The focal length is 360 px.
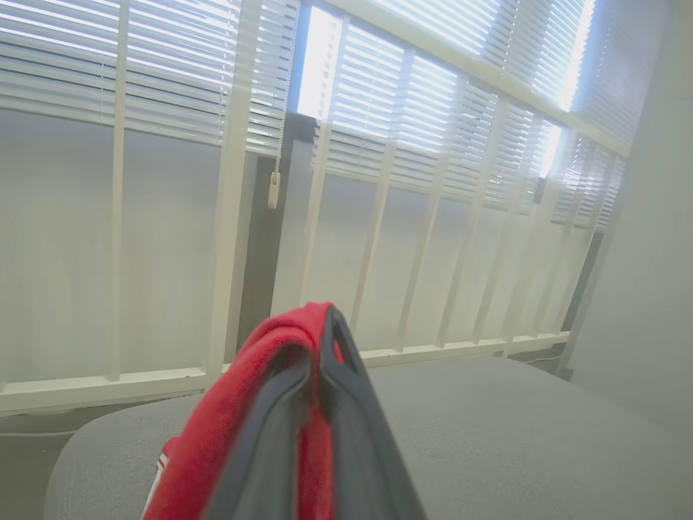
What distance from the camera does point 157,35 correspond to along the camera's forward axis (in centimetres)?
64.2

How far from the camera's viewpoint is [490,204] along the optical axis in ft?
3.811

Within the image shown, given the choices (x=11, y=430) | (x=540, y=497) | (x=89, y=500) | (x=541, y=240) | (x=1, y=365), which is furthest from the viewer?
(x=541, y=240)

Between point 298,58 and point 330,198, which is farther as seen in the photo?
point 330,198

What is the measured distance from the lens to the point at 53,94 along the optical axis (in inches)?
23.74

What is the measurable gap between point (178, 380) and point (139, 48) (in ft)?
2.213

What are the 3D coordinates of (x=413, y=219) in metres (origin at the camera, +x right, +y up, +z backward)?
(0.185, 0.112, -1.037)

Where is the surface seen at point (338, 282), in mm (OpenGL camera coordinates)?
(-26, -64, -983)

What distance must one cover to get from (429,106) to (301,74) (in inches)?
13.73

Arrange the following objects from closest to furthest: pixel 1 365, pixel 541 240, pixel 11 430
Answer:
pixel 1 365 < pixel 11 430 < pixel 541 240

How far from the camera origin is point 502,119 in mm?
1099

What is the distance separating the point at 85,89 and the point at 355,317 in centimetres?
78.7

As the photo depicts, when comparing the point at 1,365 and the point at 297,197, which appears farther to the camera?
the point at 297,197

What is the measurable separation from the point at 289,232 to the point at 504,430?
660 millimetres

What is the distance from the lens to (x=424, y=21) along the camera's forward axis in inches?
35.97

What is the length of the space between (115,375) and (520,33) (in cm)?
135.3

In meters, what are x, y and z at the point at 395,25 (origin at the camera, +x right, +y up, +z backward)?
(0.108, 0.535, -0.860)

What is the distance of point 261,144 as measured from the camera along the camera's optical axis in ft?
2.670

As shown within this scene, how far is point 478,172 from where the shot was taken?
3.619ft

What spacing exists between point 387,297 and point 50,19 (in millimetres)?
951

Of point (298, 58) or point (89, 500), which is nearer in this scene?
point (89, 500)

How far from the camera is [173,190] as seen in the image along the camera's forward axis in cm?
91.3

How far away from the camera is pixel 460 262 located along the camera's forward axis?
3.748ft
